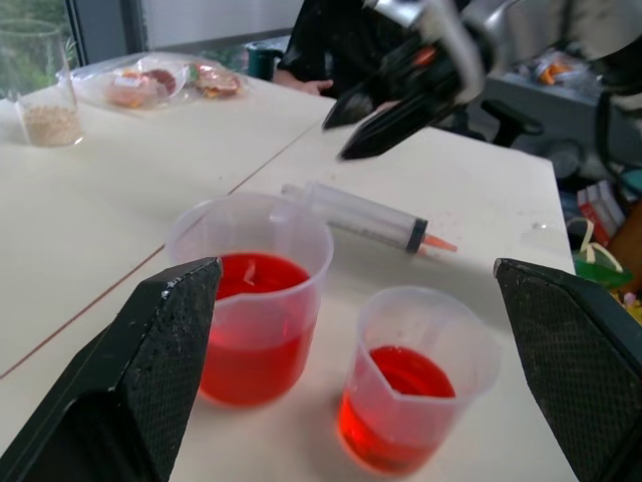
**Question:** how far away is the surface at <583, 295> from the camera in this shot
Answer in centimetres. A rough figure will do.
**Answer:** 7 cm

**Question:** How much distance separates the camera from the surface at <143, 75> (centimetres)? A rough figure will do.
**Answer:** 59 cm

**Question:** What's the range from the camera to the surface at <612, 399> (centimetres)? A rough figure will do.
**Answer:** 6 cm

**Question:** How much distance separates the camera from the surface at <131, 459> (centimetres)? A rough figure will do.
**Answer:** 6 cm

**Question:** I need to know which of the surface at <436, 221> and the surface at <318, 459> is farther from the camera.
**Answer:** the surface at <436, 221>

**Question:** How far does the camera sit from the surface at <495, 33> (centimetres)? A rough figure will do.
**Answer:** 25 cm

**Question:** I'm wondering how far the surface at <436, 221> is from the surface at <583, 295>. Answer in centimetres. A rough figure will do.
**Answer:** 40 cm

